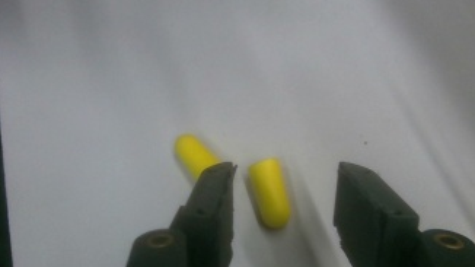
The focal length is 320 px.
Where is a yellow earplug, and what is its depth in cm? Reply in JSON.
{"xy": [268, 186], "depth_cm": 12.0}
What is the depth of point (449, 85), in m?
0.14
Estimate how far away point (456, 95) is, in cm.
14.1
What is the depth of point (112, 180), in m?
0.13
